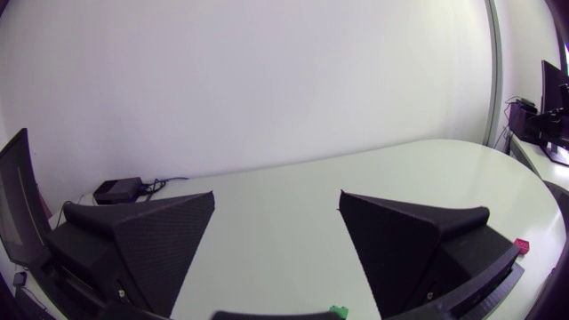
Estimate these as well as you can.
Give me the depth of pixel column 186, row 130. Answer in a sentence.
The depth at pixel column 186, row 130 is 66.3 centimeters.
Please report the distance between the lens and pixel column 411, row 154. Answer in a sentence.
The distance from the camera to pixel column 411, row 154 is 67.5 centimeters.
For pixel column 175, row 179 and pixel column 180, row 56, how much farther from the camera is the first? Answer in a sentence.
The depth of pixel column 175, row 179 exceeds that of pixel column 180, row 56 by 18.1 centimeters.
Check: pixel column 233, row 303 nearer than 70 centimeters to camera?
yes
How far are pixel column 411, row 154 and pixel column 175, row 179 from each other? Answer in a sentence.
From pixel column 411, row 154 to pixel column 175, row 179 it is 95.2 centimeters.
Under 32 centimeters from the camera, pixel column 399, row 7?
no
